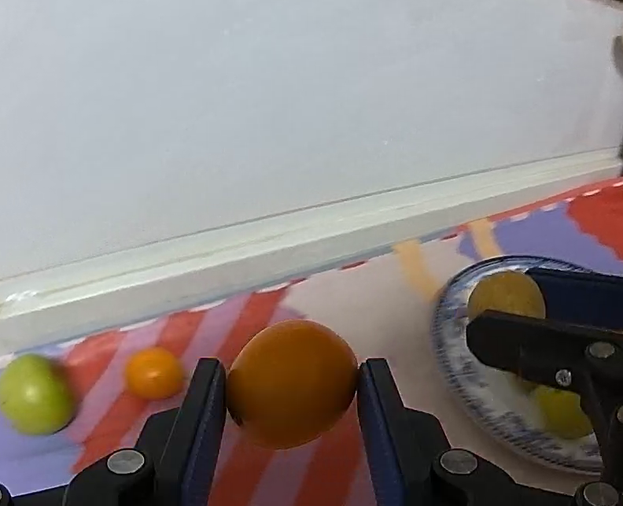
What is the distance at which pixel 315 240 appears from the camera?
0.356 metres

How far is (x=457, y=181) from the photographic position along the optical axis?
419mm

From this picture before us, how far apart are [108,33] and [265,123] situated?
0.116m

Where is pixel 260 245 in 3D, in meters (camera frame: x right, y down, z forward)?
(-0.036, -0.005, 0.343)

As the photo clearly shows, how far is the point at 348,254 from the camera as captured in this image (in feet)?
1.237

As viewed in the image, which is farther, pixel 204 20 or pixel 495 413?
pixel 495 413

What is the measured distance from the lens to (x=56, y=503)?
6.5 centimetres

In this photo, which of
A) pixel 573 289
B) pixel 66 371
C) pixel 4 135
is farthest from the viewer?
pixel 66 371

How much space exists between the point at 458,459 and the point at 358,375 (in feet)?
0.137

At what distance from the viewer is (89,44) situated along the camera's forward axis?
22.1cm

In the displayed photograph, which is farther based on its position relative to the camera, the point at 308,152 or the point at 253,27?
the point at 308,152

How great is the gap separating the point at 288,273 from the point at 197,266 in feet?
0.231

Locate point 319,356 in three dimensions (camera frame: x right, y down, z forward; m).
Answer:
(0.002, 0.023, 0.107)

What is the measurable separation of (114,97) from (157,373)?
0.161 m

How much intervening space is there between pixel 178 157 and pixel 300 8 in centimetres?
11.9

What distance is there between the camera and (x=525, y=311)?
0.476 feet

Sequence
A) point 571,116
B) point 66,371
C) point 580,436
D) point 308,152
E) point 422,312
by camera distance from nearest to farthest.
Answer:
point 580,436, point 66,371, point 308,152, point 422,312, point 571,116

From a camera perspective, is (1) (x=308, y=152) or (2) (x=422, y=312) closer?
(1) (x=308, y=152)

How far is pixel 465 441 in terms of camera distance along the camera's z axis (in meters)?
0.263

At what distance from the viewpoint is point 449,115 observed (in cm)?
37.1

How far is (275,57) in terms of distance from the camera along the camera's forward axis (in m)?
0.277

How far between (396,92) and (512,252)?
7.44 inches

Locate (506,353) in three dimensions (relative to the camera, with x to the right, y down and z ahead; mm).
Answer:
(55, 28, 127)
